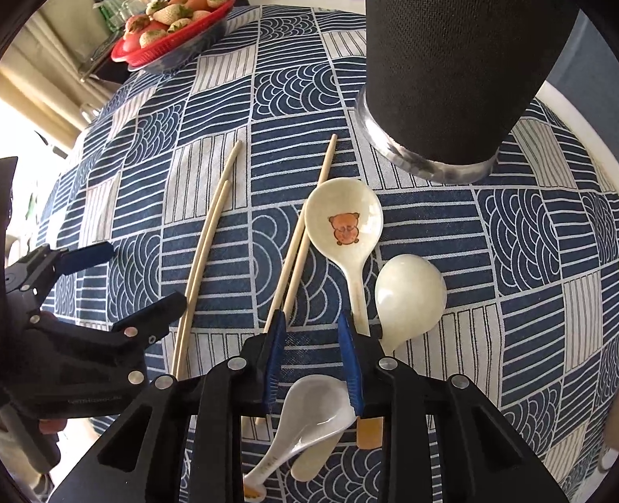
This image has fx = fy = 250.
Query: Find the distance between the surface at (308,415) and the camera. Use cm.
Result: That's 10.7 centimetres.
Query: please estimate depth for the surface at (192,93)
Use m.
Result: The camera is 0.198 metres from the surface at (192,93).
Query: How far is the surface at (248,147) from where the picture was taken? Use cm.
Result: 16.5 centimetres.
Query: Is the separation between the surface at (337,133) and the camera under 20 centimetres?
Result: yes
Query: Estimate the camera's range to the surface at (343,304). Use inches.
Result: It's 5.1 inches away.
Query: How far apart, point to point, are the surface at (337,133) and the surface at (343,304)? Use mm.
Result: About 115 millimetres apart.
